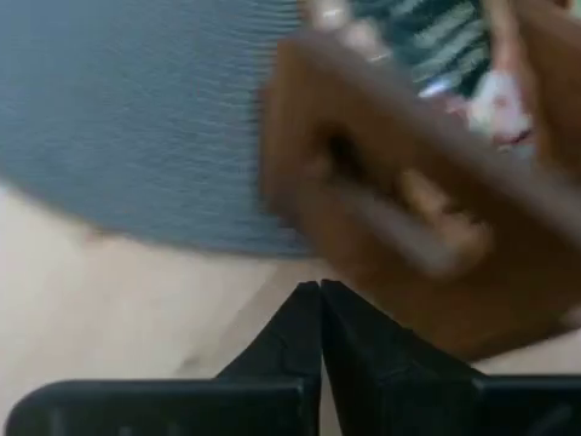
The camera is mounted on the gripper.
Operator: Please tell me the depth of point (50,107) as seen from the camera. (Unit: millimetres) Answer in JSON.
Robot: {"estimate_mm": 142}
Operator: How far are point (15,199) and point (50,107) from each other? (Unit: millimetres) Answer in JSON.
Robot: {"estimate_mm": 40}
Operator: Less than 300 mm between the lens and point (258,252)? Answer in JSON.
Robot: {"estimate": true}
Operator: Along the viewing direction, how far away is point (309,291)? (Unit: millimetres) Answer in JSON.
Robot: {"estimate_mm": 97}
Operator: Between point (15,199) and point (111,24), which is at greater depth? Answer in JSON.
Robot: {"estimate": "point (111,24)"}
